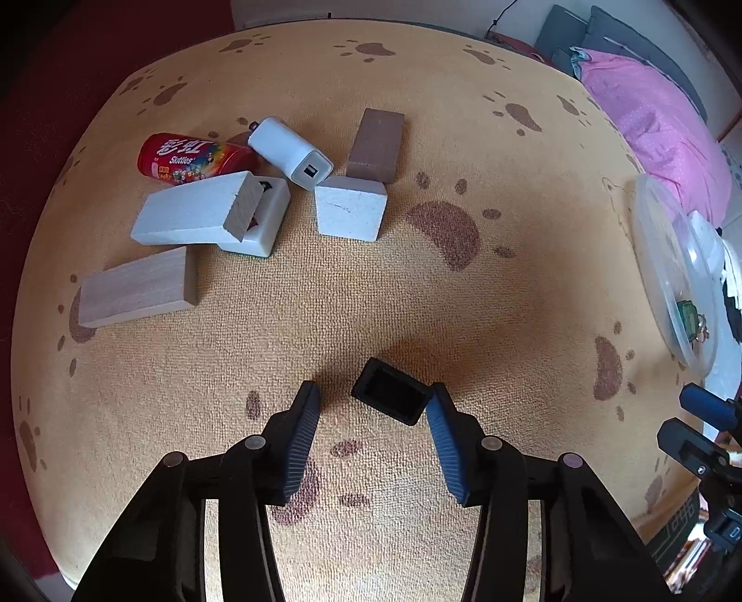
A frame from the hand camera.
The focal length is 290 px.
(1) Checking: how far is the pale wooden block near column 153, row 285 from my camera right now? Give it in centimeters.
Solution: 11.3 centimeters
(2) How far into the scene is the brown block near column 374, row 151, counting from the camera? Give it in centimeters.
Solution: 14.3 centimeters
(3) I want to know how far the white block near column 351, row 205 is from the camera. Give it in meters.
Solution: 0.114 meters
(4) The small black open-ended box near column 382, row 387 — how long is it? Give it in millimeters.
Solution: 28 millimeters
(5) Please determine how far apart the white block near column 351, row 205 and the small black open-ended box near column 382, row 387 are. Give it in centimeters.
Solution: 7.5 centimeters
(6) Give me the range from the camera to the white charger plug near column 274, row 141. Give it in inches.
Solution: 4.8 inches
